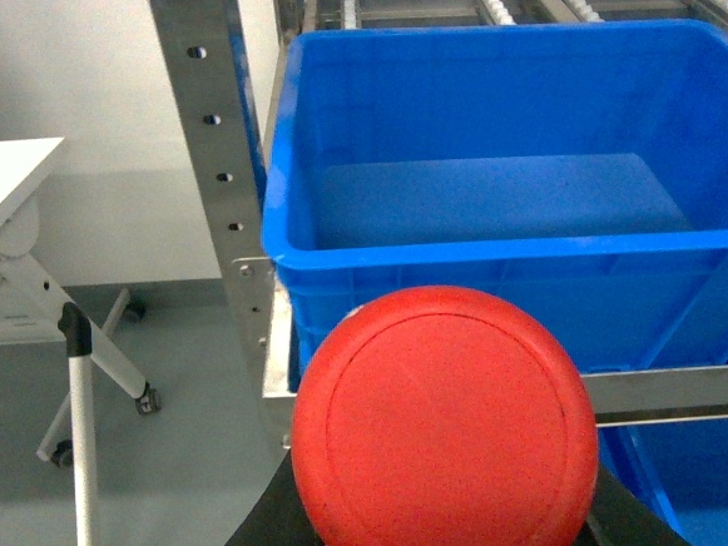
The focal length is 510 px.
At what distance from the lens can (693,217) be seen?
522 millimetres

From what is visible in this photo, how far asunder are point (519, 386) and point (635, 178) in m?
0.600

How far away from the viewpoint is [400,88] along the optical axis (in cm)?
52.3

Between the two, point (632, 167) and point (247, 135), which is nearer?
point (247, 135)

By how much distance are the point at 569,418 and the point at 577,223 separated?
0.512 meters

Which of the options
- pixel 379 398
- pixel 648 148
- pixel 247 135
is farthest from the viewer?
pixel 648 148

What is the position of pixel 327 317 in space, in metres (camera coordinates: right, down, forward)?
(-0.023, 0.029, 0.325)

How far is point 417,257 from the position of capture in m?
0.278

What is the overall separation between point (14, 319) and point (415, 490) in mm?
1189

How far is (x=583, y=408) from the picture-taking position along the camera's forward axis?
2.49 inches

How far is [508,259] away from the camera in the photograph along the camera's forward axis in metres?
0.277

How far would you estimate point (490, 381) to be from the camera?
0.211 feet

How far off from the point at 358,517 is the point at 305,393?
0.016 meters

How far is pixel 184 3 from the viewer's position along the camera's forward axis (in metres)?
0.333

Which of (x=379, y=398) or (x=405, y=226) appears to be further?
(x=405, y=226)

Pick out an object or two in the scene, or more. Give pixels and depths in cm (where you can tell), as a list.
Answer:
- blue box (518,247)
- red button (444,426): 6.3 cm

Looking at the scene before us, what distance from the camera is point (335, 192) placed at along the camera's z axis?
56.5cm

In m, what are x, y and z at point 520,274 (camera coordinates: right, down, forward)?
(0.090, 0.001, 0.290)
